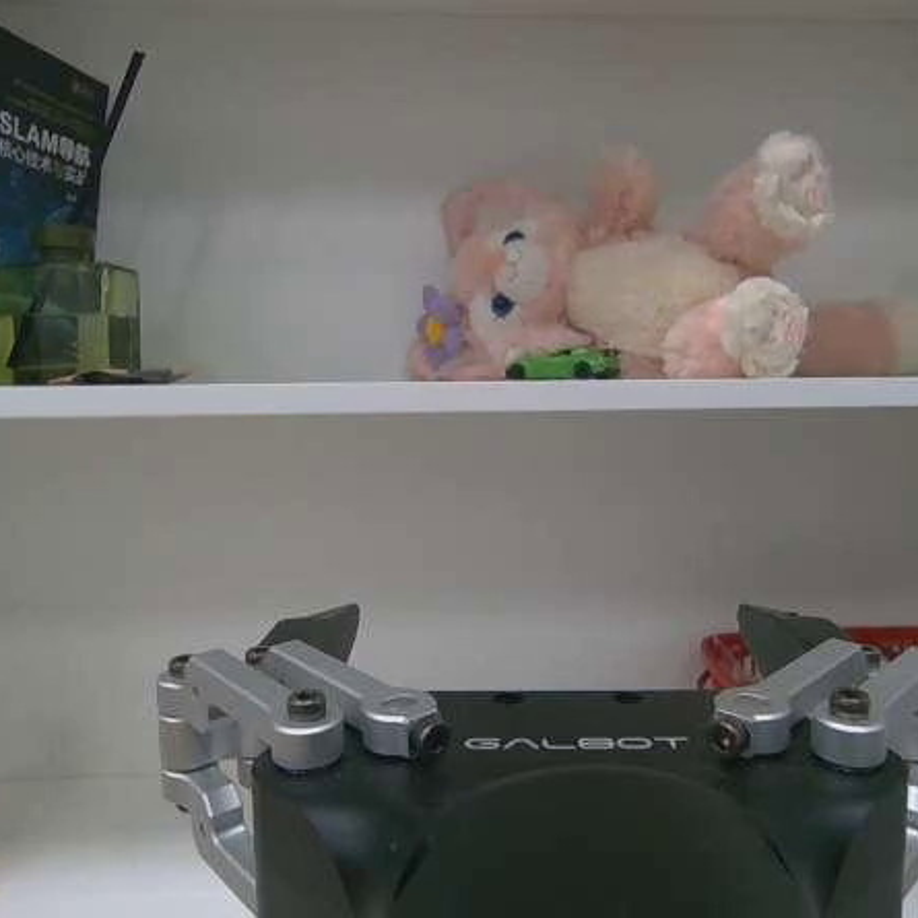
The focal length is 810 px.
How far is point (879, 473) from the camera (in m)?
0.753
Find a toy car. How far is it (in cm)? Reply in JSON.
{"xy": [566, 362], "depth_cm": 55.6}
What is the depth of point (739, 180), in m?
0.566
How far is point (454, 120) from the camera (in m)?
0.707
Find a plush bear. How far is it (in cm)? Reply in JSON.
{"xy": [640, 289], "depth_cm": 60.2}
